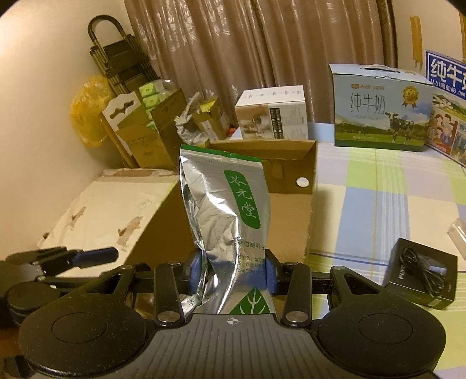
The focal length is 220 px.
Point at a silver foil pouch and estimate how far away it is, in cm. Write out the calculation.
Position in the image: (224, 187)
Opposite edges: (191, 230), (268, 228)
Span in pixels = sqrt((268 - 191)^2 + (230 - 228)^2) = 77 px
True span ≈ 4.8 cm
Depth = focal length * true span / span in pixels = 220 * 4.8 / 77 = 13.7 cm
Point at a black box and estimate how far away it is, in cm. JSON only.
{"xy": [405, 278], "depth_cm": 22.1}
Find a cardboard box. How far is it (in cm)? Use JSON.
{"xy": [382, 104], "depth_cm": 38.9}
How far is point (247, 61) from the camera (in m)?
1.306
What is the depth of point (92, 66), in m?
1.156
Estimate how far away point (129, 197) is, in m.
1.115
